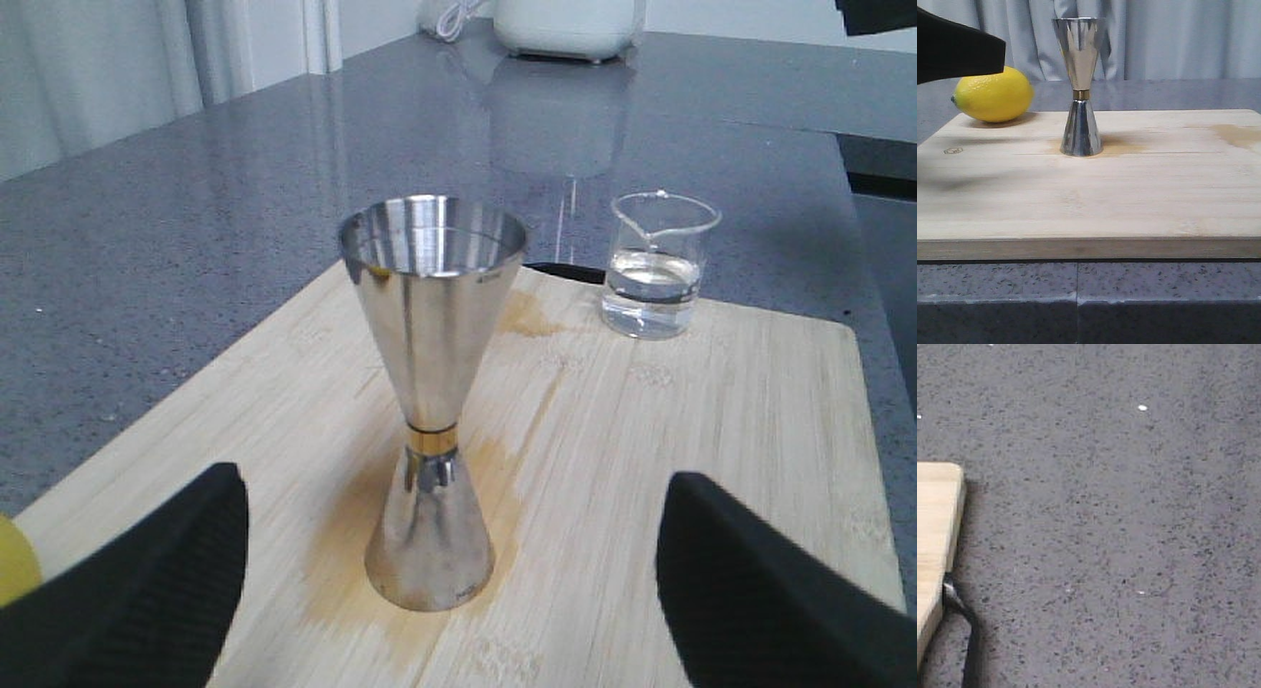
the black strap handle seen at column 970, row 677 camera depth = 29 centimetres
range to pixel column 1219, row 464 = 41 centimetres
pixel column 1256, row 609 z-depth = 33 centimetres
